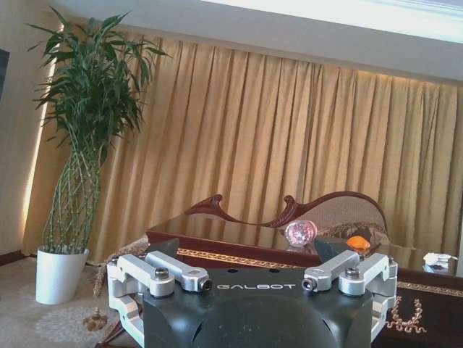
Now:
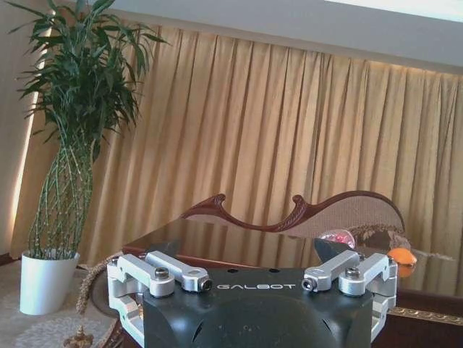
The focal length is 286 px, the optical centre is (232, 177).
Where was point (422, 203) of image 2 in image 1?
[406, 202]
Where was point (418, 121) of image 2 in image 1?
[402, 126]
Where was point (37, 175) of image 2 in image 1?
[47, 177]
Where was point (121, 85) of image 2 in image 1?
[127, 95]
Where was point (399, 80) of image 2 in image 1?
[385, 88]
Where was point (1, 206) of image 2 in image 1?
[14, 206]
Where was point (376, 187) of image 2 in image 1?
[363, 188]
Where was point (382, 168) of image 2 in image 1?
[369, 170]
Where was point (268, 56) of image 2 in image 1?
[262, 65]
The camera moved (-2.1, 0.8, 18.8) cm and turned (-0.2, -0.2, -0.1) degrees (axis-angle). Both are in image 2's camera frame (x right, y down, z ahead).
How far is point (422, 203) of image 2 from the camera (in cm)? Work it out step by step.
Match in image 1: (406, 202)
Lens distortion: small
With the camera's turn undone = (406, 202) rotated by (0.2, 0.2, 0.1) degrees = (407, 201)
Disparity in x = 407 - 422 = -15 px
Pixels from centre = 407 - 232 = 175 px
Depth = (focal length * move right - pixels from centre * move ahead) / disparity = (286 * (-2.1) - 175 * 18.8) / (-15) = (-600.6 - 3290) / (-15) = -3890.6 / (-15) = 259.4 cm
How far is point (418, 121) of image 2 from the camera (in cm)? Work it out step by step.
Match in image 1: (402, 126)
Lens distortion: small
With the camera's turn undone = (402, 126) rotated by (0.2, 0.2, 0.1) degrees = (404, 125)
Disparity in x = 404 - 418 = -14 px
Pixels from centre = 404 - 232 = 172 px
Depth = (focal length * move right - pixels from centre * move ahead) / disparity = (286 * (-2.1) - 172 * 18.8) / (-14) = (-600.6 - 3233.6) / (-14) = -3834.2 / (-14) = 273.9 cm
